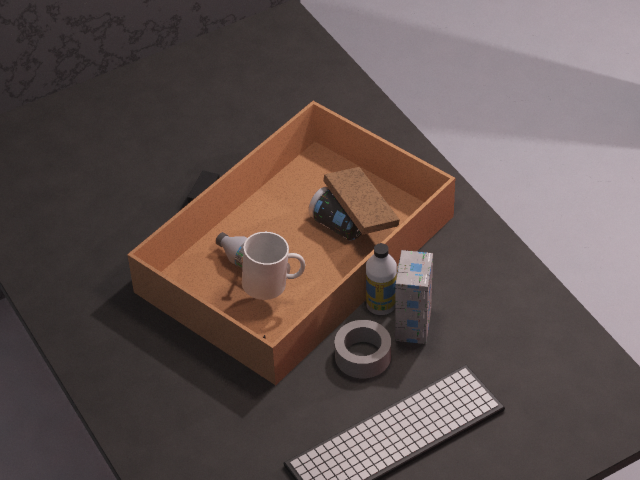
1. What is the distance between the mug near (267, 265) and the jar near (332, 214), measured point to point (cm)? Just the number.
29
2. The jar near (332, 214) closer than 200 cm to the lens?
Nope.
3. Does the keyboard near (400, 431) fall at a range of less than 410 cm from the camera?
Yep.
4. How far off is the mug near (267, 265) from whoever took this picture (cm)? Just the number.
327
